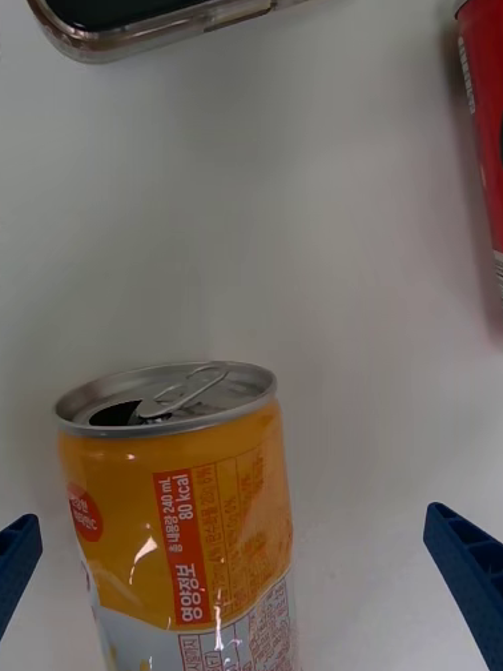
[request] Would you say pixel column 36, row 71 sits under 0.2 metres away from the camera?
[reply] Yep
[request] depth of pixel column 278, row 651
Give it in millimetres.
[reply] 119 millimetres from the camera.
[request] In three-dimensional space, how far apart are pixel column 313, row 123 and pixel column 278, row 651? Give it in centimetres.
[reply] Roughly 14 centimetres in a straight line.
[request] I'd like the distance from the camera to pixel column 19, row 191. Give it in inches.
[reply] 5 inches, roughly.
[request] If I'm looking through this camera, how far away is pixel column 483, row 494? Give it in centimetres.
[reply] That's 18 centimetres.
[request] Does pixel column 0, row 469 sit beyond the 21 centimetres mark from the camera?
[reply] Nope
